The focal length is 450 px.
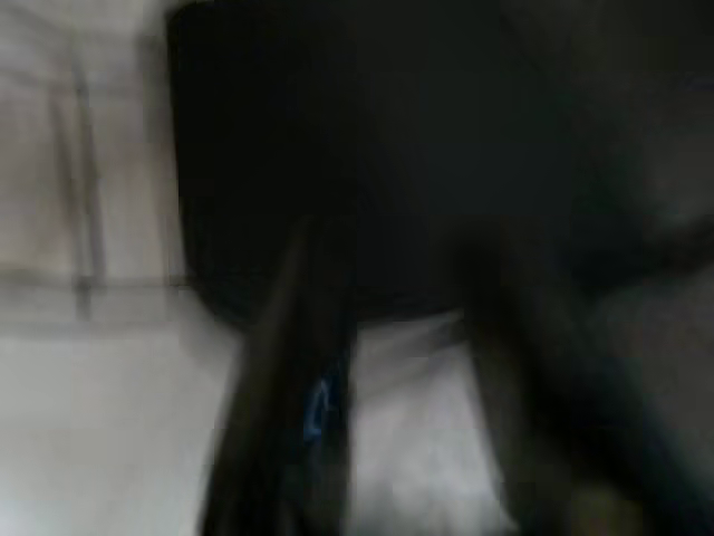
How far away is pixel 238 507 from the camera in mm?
108

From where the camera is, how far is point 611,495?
110 millimetres

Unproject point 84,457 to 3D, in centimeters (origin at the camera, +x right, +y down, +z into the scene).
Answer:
(-39.0, 27.5, 63.4)

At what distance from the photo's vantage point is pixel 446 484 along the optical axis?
25.79 inches

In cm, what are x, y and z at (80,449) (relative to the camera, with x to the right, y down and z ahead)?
(-39.7, 26.5, 63.7)

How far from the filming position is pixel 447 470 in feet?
2.168

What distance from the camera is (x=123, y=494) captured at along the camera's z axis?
625 mm

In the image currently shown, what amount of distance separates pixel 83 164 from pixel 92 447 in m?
0.406

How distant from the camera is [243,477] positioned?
0.113m

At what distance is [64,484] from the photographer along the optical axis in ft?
2.038

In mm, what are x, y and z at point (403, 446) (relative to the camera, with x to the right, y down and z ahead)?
(68, 271, 667)

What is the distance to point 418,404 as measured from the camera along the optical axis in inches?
26.86

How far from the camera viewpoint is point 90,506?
616 mm
